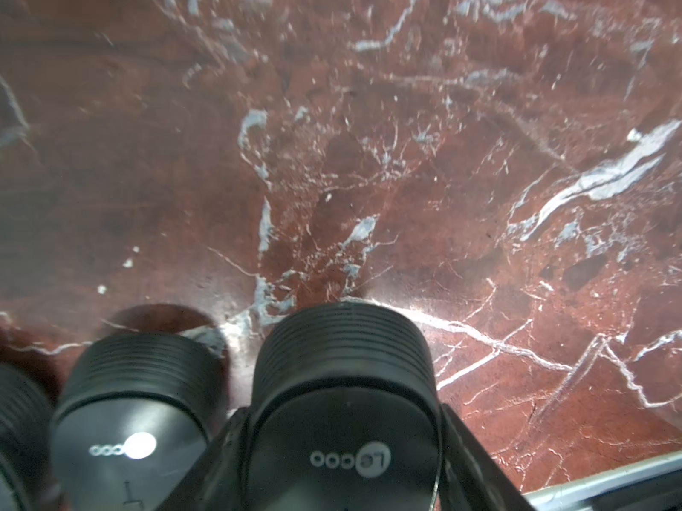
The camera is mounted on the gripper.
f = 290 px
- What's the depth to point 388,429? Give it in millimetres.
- approx. 70 millimetres
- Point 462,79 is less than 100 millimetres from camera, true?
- nope
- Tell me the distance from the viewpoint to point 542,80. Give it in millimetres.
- approx. 136 millimetres
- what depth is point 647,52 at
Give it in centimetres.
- approx. 14.2 centimetres
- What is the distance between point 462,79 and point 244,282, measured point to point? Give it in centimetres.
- approx. 13.1 centimetres
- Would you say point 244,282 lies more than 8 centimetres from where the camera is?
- yep
